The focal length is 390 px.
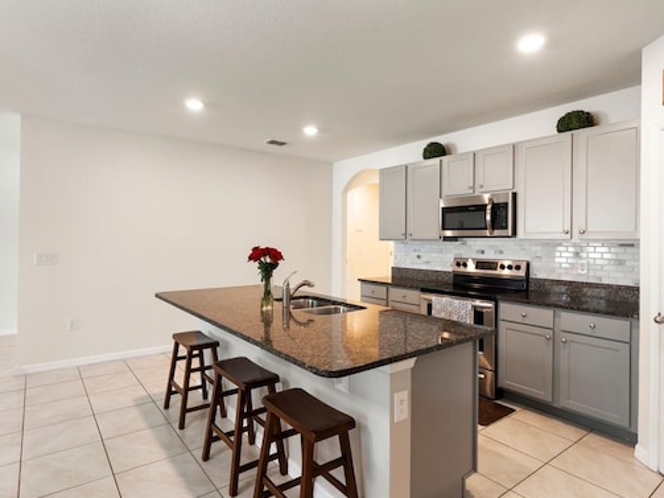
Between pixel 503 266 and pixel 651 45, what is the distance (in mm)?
2084

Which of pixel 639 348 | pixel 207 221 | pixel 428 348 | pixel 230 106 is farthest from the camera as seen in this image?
pixel 207 221

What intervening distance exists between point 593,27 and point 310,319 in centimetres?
229

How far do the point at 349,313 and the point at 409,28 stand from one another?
1.71 metres

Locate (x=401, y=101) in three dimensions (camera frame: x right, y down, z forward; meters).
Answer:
(0.59, -1.27, 3.41)

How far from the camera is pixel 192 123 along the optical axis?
156 inches

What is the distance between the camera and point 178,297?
294 cm

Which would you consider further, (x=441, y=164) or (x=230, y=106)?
(x=441, y=164)

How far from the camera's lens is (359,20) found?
215 cm

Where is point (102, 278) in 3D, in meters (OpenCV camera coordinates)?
(-2.52, 0.32, 4.16)

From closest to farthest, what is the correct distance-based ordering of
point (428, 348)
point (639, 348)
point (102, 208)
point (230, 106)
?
point (428, 348) < point (639, 348) < point (230, 106) < point (102, 208)

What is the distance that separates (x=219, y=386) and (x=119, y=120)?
2.96 m

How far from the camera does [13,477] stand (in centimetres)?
215

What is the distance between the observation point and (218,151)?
4.93 m

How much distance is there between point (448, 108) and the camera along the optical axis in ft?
11.9

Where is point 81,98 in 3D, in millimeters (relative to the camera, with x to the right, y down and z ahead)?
(-2136, -1281, 3186)

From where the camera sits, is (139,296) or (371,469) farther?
(139,296)

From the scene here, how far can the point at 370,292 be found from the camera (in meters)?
4.75

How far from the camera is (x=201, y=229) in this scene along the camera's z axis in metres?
4.82

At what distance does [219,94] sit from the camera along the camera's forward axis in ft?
10.4

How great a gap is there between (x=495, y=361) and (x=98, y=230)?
13.6 ft

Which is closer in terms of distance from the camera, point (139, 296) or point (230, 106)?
point (230, 106)

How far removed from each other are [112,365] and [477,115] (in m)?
4.50
